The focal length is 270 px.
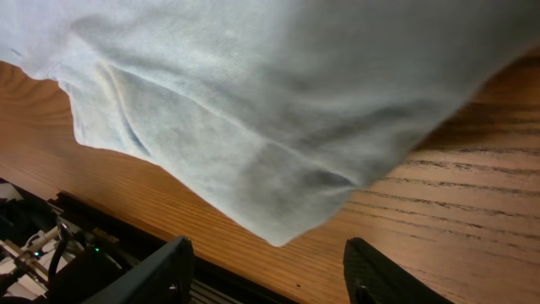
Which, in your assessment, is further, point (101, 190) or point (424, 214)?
point (101, 190)

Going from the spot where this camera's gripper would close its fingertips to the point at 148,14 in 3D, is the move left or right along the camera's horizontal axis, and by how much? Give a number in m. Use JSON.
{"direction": "left", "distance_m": 0.054}

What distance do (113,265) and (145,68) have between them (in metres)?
0.264

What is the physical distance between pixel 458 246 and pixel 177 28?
0.496 ft

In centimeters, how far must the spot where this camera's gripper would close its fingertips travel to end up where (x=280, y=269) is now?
11.9

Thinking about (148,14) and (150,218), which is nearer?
(148,14)

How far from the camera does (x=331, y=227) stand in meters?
0.148

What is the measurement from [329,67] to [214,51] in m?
0.048

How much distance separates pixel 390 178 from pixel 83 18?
0.570ft

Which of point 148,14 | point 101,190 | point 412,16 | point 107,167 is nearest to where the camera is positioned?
point 412,16

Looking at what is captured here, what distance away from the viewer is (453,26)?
0.073 m

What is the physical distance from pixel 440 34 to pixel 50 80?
254mm

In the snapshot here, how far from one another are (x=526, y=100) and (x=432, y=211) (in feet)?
0.173

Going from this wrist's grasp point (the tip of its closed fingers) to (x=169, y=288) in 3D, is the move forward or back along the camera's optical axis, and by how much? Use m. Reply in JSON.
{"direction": "back", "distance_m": 0.019}

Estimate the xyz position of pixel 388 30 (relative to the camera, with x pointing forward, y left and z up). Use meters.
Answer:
(0.079, -0.035, 0.035)

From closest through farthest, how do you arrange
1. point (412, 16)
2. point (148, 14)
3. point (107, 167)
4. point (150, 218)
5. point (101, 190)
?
point (412, 16) → point (148, 14) → point (107, 167) → point (150, 218) → point (101, 190)

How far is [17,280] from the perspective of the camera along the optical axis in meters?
1.838

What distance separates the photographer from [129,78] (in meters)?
0.145

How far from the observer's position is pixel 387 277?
64mm

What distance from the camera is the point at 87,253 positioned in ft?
0.980

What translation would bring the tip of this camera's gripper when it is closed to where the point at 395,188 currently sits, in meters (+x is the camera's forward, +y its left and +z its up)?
(0.019, -0.054, 0.019)

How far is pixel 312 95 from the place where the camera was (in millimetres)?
96

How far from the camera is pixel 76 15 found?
147mm

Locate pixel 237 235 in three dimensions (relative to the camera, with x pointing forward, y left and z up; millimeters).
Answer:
(203, 22, -63)

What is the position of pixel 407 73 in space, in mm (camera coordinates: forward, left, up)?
(79, -41, 22)

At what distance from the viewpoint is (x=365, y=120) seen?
3.53 inches

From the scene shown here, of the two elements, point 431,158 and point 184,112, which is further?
point 184,112
